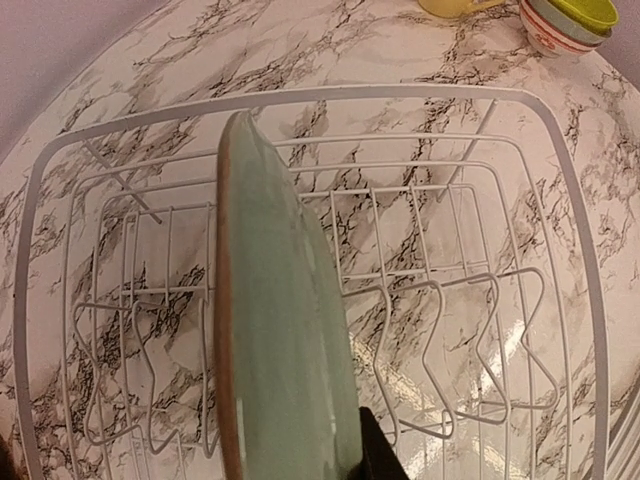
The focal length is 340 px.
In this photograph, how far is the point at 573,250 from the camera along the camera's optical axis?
250 millimetres

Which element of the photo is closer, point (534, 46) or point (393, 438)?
point (393, 438)

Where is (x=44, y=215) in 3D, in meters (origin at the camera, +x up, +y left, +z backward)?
(0.032, 0.286, -0.260)

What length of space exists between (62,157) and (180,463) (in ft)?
1.05

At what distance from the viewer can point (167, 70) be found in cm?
29.9

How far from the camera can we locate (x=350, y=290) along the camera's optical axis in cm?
24.3

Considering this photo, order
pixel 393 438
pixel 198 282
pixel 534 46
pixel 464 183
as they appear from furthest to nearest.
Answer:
pixel 534 46
pixel 464 183
pixel 198 282
pixel 393 438

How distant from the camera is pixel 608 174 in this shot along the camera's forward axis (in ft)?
0.89

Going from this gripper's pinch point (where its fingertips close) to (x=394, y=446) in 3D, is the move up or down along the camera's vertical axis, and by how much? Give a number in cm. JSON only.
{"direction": "down", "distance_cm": 9.1}

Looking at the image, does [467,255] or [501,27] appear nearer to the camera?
[467,255]

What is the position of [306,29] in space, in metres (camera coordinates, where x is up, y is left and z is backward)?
(0.233, 0.021, -0.311)

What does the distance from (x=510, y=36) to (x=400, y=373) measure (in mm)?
401

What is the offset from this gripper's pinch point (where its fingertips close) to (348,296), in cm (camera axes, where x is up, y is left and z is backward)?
(1.7, -1.5, -14.8)

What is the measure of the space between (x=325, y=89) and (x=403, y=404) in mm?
210

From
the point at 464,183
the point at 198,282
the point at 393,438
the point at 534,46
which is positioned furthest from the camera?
the point at 534,46

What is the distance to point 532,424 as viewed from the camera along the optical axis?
0.21 metres

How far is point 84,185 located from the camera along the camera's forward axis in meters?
0.27

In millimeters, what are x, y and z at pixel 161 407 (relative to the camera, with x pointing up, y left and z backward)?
(-124, 127, -220)

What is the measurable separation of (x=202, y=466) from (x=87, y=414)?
11.3 centimetres

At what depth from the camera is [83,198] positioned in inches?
10.38

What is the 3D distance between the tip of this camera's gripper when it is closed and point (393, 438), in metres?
0.16

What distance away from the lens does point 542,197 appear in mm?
263

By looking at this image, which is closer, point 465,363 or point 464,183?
point 465,363

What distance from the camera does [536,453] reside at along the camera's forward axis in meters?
0.21

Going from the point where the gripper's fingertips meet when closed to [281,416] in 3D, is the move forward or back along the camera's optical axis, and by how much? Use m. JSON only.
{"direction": "back", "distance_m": 0.037}

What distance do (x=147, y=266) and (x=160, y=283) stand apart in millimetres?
19

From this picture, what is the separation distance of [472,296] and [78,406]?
0.34 meters
